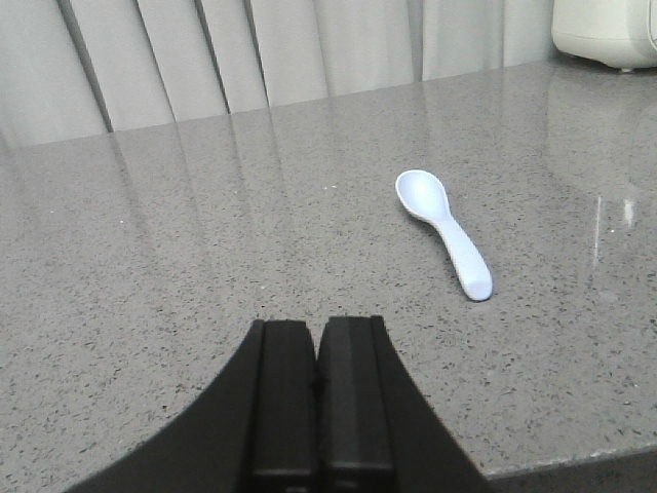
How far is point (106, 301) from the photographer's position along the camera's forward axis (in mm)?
350

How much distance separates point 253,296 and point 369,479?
10.44 inches

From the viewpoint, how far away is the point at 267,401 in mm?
83

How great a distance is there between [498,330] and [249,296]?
152 millimetres

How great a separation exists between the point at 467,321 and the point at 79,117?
693 mm

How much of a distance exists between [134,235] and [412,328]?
10.49 inches

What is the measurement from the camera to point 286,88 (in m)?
0.763

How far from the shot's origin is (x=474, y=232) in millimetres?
356

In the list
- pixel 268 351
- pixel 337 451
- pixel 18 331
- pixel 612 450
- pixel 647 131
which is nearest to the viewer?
pixel 337 451

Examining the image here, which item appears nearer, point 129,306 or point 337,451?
point 337,451

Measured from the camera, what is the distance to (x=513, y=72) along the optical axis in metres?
0.733

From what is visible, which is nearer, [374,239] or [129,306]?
[129,306]

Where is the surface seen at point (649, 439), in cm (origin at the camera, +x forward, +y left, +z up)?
(19.8, -13.0, -8.3)

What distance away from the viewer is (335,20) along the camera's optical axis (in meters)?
0.743

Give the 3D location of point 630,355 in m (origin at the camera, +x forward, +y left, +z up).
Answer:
(0.237, -0.146, -0.060)

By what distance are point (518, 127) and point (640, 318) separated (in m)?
0.313

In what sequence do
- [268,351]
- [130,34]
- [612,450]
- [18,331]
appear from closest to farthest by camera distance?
[268,351], [612,450], [18,331], [130,34]

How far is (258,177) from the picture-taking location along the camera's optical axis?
0.518 m

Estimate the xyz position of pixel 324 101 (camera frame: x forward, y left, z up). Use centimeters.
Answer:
(75.6, -1.3, 18.6)

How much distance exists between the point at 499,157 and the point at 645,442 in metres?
0.311

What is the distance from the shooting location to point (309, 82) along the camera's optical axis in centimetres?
76.5

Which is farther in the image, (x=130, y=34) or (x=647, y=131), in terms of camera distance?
(x=130, y=34)

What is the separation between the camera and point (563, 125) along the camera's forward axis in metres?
0.515
